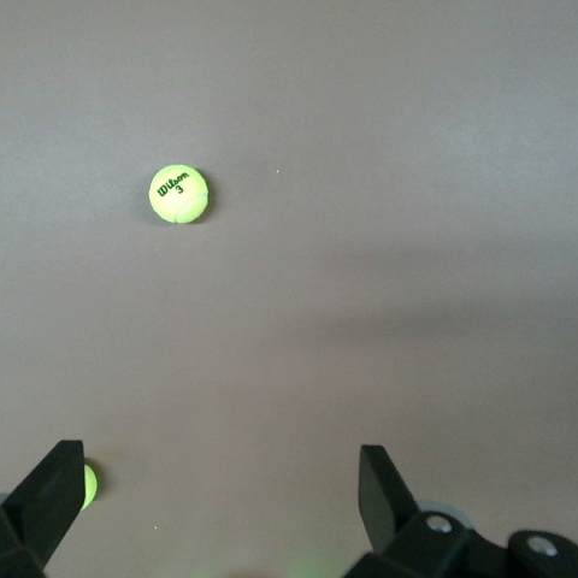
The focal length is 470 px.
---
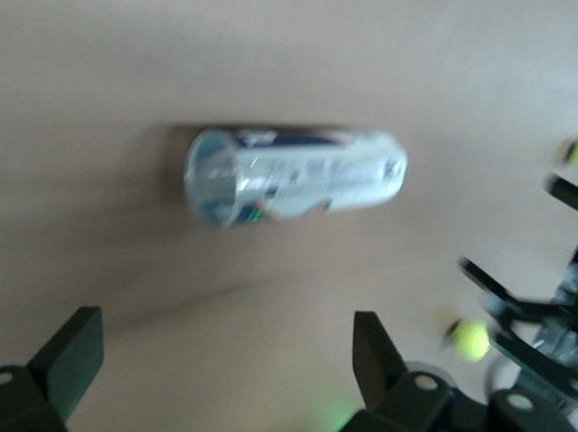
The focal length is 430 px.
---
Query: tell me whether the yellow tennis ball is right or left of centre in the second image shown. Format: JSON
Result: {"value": "right"}
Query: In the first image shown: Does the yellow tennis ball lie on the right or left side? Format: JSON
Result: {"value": "left"}
